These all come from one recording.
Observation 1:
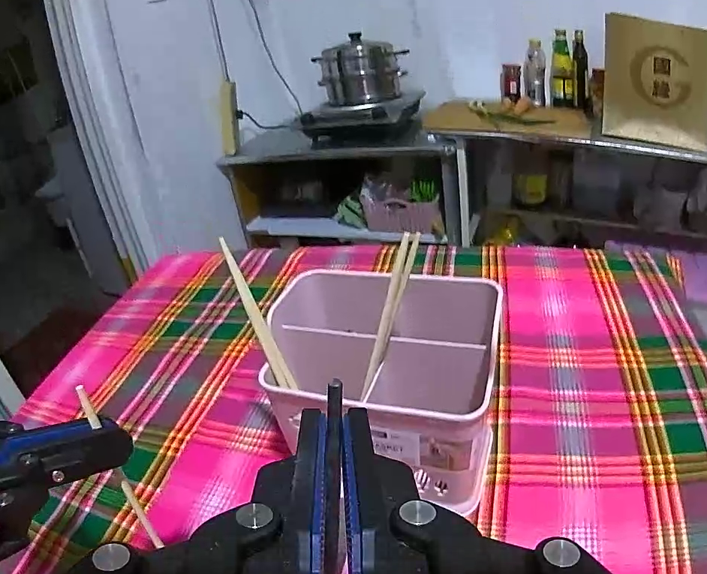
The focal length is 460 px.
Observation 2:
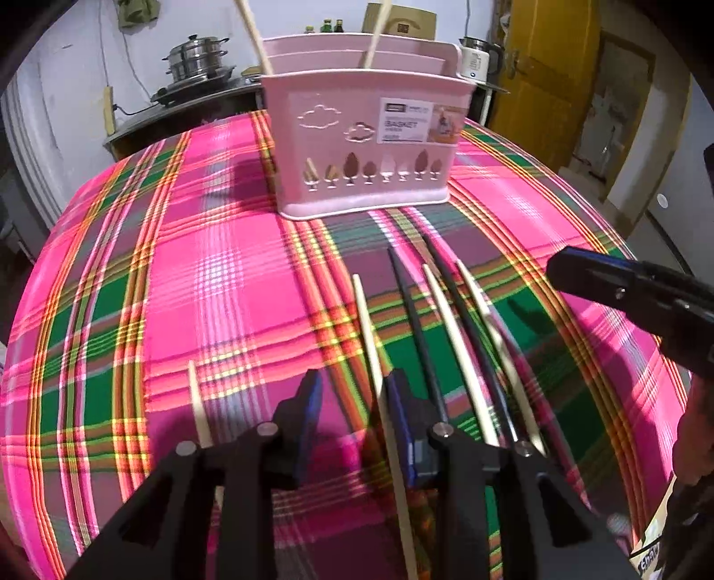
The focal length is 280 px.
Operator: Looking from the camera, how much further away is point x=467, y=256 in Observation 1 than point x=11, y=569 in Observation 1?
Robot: About 34.9 cm further away.
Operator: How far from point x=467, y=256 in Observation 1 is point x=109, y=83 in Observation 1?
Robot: About 102.9 cm.
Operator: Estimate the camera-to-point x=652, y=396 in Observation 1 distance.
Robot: Around 34.9 cm.
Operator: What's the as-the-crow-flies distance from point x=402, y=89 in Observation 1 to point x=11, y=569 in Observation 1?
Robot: roughly 164.9 cm
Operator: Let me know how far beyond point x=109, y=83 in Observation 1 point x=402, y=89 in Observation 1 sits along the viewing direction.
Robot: 50.4 cm behind.
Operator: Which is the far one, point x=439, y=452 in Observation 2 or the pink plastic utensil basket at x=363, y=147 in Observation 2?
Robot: The pink plastic utensil basket at x=363, y=147 in Observation 2 lies farther out.
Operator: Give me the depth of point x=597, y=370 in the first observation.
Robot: It's roughly 39.3 cm from the lens.
